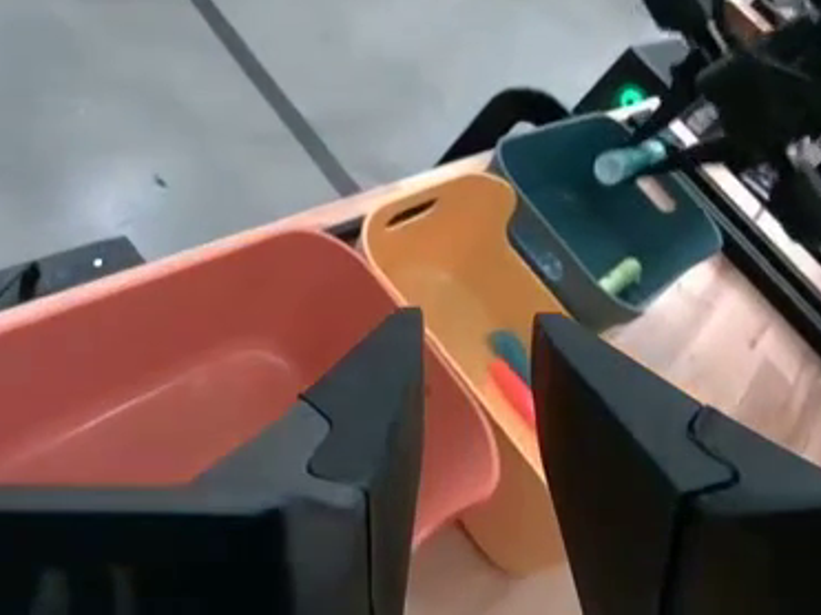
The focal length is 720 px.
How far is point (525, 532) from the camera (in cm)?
33.2
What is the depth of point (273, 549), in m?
0.035
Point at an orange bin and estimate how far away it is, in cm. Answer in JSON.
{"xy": [437, 248], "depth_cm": 45.8}
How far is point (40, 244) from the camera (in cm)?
127.6
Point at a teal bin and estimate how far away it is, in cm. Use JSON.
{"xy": [585, 224], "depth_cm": 60.7}
